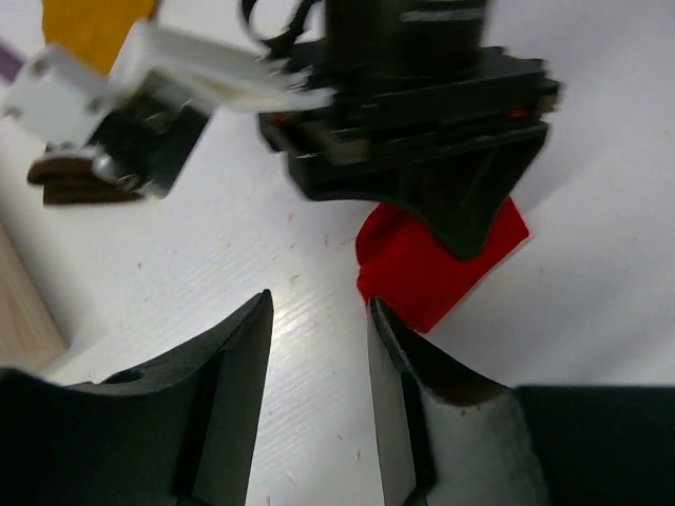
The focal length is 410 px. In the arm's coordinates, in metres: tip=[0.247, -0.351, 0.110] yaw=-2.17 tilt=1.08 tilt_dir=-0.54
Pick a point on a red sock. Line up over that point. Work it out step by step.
Red sock: at (408, 269)
Where the gripper would land: (343, 317)
Gap right in the picture ≈ 0.036 m
Gap up in the picture ≈ 0.023 m
Picture right, in the arm's axes = (cos(yaw), sin(yaw)) = (cos(-2.17), sin(-2.17)) = (-0.564, -0.826)
Picture up, in the arm's axes = (-sin(yaw), cos(yaw)) = (0.826, -0.564)
Move = gap right · picture right + gap up · picture up = 0.036 · (-0.564, -0.826) + 0.023 · (0.826, -0.564) = (-0.001, -0.043) m
Goal = tip + move = (0.247, -0.351) + (-0.001, -0.043) = (0.246, -0.394) m
Length of the move = √((-0.001)² + (-0.043)²) = 0.043 m
Lined up to begin with (within 0.02 m)? 0.043 ≥ 0.02, so no
